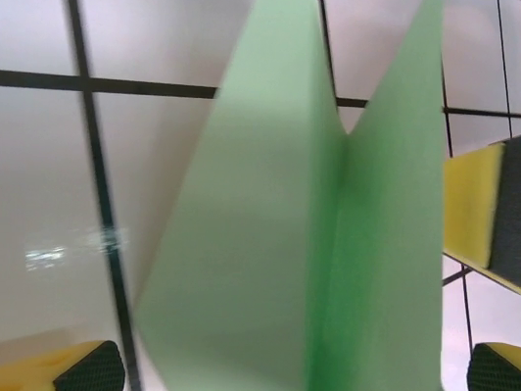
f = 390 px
How much does the wrist need to advance for the fingertips to be even with the green sheet located at [290, 315]?
A. 8.1 cm
B. 4.0 cm
Answer: B.
Hey, is the hand aimed at the green sheet located at [290, 315] to within about 4 cm?
A. No
B. Yes
Answer: B.
